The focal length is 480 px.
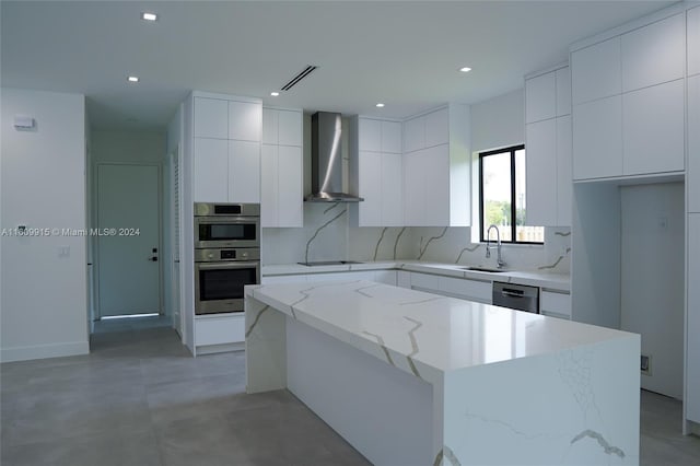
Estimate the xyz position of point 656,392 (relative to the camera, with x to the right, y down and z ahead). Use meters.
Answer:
(2.39, 1.24, 3.77)

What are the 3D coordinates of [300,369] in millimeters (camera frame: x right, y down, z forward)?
(-379, 1037, 3676)

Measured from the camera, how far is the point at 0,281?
4.82m

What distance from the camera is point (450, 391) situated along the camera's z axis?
1.44m

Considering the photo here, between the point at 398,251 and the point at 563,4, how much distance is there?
4218 mm

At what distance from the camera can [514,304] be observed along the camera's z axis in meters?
4.34

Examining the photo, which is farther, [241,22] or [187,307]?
[187,307]

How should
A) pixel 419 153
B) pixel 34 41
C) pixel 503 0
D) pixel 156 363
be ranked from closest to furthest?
pixel 503 0 → pixel 34 41 → pixel 156 363 → pixel 419 153

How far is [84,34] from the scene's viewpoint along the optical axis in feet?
11.5

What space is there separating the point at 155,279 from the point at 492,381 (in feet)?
22.0

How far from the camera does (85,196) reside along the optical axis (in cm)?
527

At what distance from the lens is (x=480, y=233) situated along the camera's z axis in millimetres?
5820

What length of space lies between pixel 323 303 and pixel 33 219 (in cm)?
382

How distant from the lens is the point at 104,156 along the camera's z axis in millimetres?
6969

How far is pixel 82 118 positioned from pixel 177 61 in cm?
173

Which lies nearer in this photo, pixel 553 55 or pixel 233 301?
pixel 553 55

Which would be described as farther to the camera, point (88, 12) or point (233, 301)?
point (233, 301)

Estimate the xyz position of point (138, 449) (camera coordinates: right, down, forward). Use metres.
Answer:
(-1.27, 1.29, 2.89)

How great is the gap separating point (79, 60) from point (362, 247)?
3.90 m

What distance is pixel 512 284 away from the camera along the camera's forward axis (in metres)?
4.38

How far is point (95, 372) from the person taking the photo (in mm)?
4465

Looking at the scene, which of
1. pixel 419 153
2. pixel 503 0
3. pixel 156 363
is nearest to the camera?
pixel 503 0

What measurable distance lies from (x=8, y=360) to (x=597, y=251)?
562 cm
